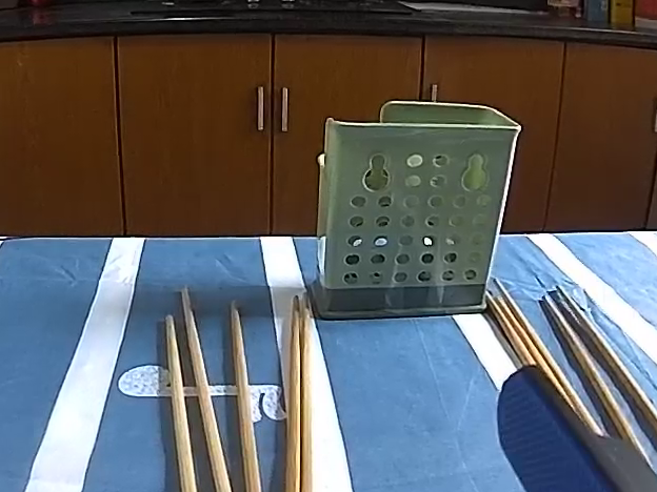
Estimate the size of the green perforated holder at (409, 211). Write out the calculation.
Physical size ≈ 15.8 cm
Edges: (408, 316), (422, 101)
Apparent size = √((422 − 408)² + (316 − 101)²) = 215 px
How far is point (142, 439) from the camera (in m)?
0.329
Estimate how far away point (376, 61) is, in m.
1.551
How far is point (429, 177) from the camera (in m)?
0.416
